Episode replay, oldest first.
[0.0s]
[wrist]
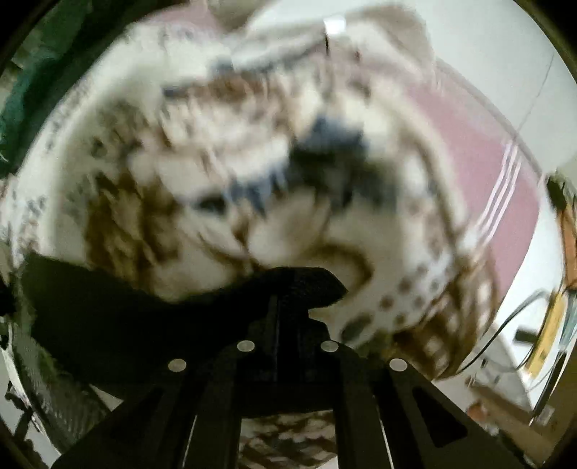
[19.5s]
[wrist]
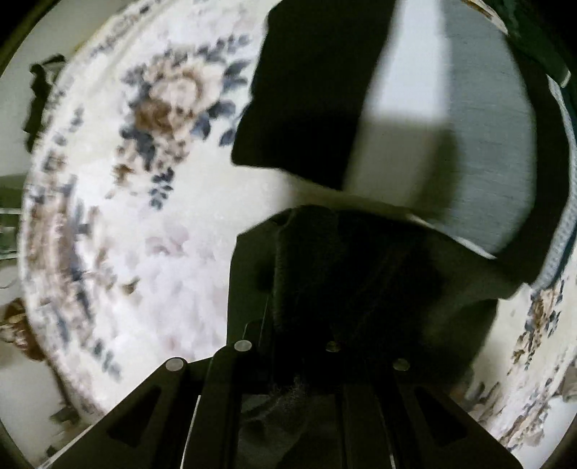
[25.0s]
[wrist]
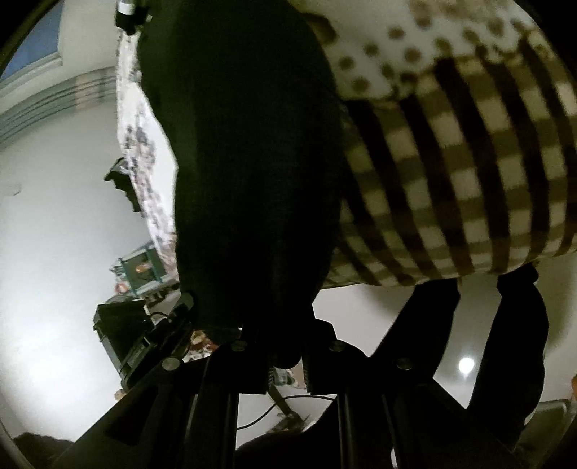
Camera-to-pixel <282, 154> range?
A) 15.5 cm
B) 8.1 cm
B
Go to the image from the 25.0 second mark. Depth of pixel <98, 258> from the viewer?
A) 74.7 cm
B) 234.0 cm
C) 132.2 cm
C
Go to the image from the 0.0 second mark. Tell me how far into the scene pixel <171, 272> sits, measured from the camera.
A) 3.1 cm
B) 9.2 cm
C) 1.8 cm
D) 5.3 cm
B
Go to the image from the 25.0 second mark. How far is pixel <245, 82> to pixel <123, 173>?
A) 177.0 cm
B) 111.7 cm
A
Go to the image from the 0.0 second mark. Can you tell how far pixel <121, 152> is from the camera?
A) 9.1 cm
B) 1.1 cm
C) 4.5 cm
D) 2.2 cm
A
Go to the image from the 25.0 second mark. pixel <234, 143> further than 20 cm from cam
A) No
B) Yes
A
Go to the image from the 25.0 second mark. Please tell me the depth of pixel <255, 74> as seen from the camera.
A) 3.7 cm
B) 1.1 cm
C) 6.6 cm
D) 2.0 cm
C
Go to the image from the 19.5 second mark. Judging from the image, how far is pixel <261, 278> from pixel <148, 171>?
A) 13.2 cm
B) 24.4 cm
A
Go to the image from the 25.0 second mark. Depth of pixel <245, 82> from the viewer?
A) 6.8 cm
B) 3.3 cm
A
